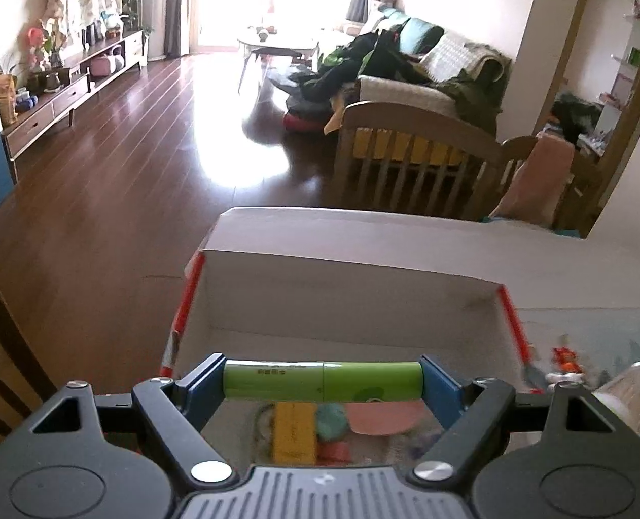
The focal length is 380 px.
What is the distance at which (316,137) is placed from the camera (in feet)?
8.152

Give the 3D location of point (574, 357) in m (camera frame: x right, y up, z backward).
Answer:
(0.328, -0.125, -0.398)

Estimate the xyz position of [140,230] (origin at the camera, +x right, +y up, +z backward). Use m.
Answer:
(-0.828, 0.137, -1.618)

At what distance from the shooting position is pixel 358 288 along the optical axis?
0.338 metres

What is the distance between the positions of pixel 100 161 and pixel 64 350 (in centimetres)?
138.2

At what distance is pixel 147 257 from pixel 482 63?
1.937 m

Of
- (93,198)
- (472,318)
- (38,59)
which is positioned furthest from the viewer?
(38,59)

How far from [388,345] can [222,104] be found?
9.470 feet

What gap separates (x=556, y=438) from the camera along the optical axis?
0.196ft

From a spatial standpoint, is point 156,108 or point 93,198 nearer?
point 93,198

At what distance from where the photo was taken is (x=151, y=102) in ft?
9.041

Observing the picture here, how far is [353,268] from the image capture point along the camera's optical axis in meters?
0.324

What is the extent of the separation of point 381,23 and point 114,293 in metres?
3.433

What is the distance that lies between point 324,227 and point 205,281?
24.7cm

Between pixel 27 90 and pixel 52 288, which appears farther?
pixel 27 90

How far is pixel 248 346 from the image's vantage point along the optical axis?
0.370m

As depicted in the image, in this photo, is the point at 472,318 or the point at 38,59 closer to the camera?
the point at 472,318

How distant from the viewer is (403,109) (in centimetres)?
91.9

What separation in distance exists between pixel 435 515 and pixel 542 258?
0.625 meters

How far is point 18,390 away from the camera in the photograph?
914mm

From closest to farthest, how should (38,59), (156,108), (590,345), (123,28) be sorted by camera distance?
(590,345)
(38,59)
(156,108)
(123,28)

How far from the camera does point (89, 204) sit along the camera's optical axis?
1.698 metres

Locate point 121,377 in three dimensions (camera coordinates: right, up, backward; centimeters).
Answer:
(-65.6, -38.6, -109.1)
